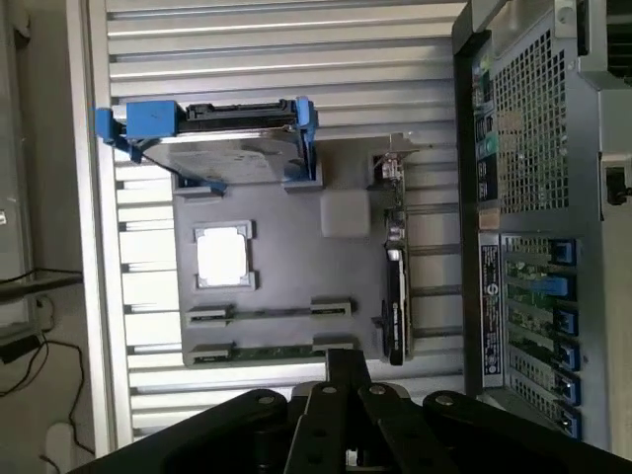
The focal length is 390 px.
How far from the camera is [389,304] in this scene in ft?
0.965

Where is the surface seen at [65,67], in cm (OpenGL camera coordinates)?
(-77.7, 54.2, -119.6)

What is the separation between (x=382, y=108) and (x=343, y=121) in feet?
0.131

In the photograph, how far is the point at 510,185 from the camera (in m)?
0.292

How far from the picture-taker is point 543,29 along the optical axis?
24.0 cm

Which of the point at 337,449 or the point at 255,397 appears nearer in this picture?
the point at 337,449

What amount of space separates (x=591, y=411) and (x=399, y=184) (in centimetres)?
18.0

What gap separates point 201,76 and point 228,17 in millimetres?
62

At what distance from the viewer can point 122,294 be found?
37.3cm

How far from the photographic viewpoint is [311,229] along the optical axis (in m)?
0.362

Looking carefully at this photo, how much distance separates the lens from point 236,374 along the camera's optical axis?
0.372 meters

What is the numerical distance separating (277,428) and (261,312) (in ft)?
0.879

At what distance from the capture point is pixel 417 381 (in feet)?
1.222

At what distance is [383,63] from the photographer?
36.9 cm

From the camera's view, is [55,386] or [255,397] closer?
[255,397]

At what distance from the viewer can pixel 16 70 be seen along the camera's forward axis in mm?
1167

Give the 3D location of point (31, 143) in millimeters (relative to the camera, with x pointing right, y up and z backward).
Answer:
(-882, 304, -1193)

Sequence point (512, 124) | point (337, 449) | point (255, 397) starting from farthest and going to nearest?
point (512, 124), point (255, 397), point (337, 449)

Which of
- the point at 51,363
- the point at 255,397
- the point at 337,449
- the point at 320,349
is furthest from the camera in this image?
the point at 51,363

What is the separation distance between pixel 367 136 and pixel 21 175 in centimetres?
117.9

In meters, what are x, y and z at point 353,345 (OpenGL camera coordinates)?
(0.033, -0.092, -0.343)

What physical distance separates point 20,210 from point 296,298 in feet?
3.667

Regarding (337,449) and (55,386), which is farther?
(55,386)
